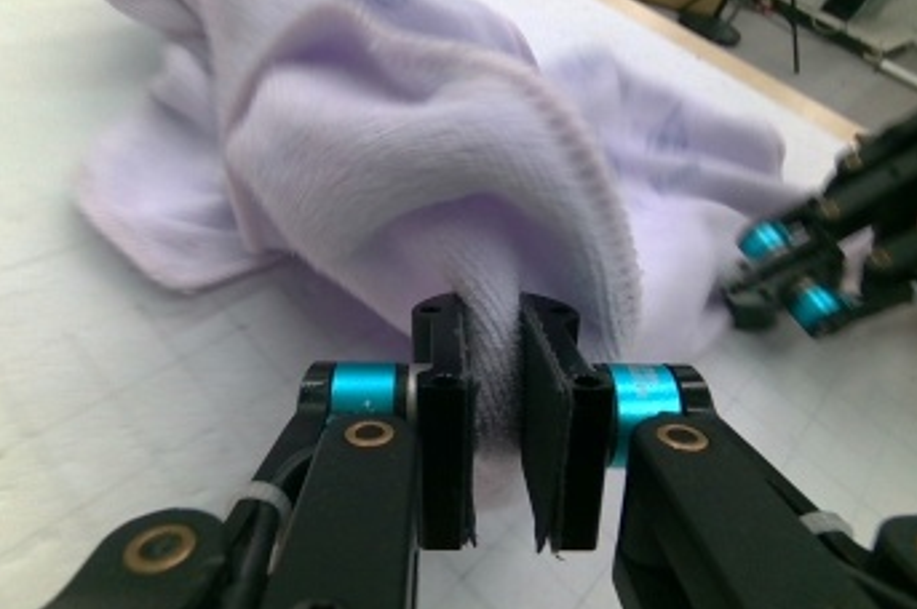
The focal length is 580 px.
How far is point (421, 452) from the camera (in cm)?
7.2
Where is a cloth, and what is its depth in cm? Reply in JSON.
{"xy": [356, 134], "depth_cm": 10.9}
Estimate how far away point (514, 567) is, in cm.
14.7
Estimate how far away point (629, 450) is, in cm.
7.3
